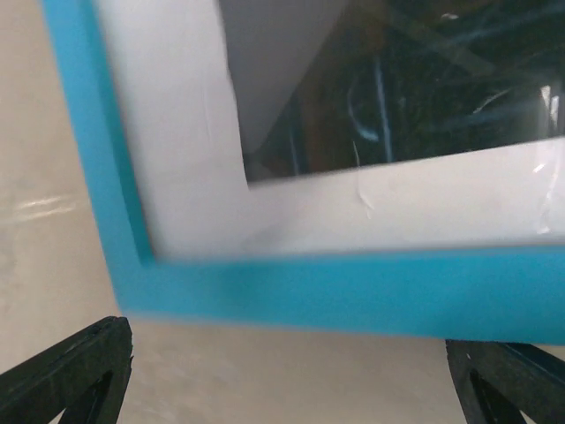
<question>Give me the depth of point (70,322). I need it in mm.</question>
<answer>It's 186 mm away.</answer>
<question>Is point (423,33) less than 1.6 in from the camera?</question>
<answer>No.</answer>
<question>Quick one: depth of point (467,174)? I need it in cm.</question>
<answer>Roughly 8.4 cm.</answer>
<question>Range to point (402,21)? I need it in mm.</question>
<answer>Close to 85 mm.</answer>
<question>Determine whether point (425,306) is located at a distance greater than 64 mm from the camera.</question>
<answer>Yes.</answer>
